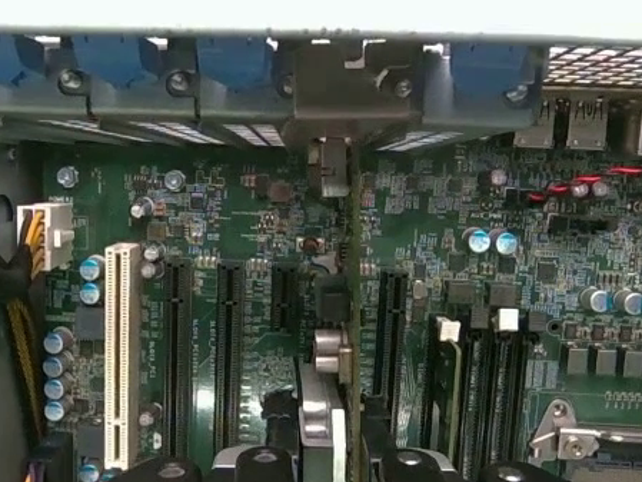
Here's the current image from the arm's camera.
Along the optical axis, the spot at pixel (x=425, y=446) is offset behind the gpu at (x=328, y=429) by 3.3 inches.
The spot at pixel (x=145, y=138) sits 6.1 inches from the camera.
The scene depth at the empty processor socket at (x=631, y=436) is 8.7 inches.
